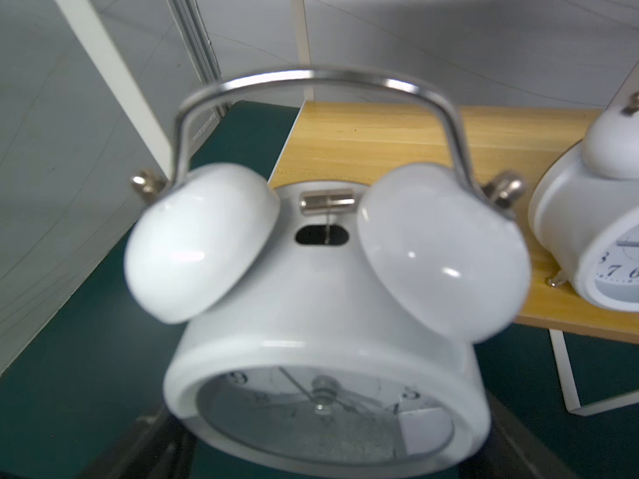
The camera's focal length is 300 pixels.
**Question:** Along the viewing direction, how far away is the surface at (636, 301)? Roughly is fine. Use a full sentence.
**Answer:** The distance between the lens and the surface at (636, 301) is 15 centimetres.

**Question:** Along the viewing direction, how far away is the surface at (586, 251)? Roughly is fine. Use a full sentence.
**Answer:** The distance between the lens and the surface at (586, 251) is 13 centimetres.

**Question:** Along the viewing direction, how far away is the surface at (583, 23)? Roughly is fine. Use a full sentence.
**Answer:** The distance between the lens and the surface at (583, 23) is 38 centimetres.

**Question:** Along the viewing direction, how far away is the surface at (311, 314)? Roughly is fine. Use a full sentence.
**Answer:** The distance between the lens and the surface at (311, 314) is 6 centimetres.

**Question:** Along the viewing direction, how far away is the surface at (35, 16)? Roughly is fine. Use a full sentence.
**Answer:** The distance between the lens and the surface at (35, 16) is 33 centimetres.

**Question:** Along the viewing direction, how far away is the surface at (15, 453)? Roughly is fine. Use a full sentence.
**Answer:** The distance between the lens and the surface at (15, 453) is 30 centimetres.

